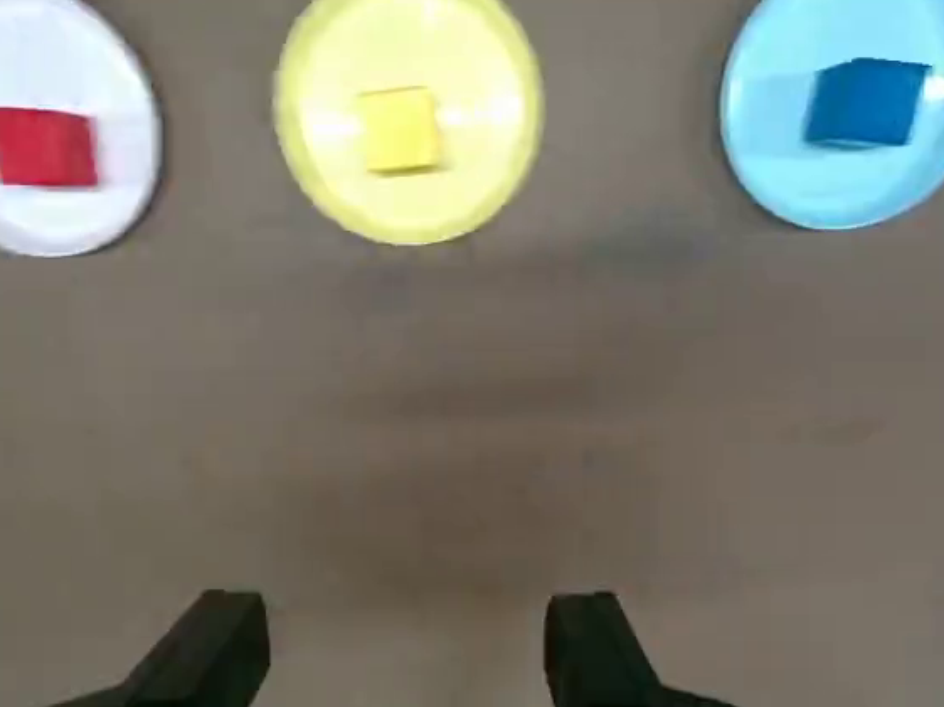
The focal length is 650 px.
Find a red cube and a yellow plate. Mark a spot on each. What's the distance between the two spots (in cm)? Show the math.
Red cube: at (42, 145), depth ≈ 43.9 cm
Yellow plate: at (315, 132), depth ≈ 47.3 cm
Gap in the image plane ≈ 18.0 cm
Depth gap = 47.3 - 43.9 = 3.4 cm
Straight-line distance = √(gap in the image plane² + depth gap²) = √(18.0² + 3.4²) = 18.3 cm
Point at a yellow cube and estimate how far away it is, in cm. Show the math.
Pixel: (399, 128)
Opposite edges: (396, 88), (405, 173)
Apparent size = √((405 - 396)² + (173 - 88)²) = 85 px
True size ≈ 5.3 cm
Distance = focal length × true size / apparent size = 650 × 5.3 / 85 = 40.5 cm
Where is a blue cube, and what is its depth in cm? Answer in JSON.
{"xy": [867, 103], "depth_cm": 43.1}
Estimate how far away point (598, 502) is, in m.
0.575
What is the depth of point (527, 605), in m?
0.608
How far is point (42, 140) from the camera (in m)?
0.438
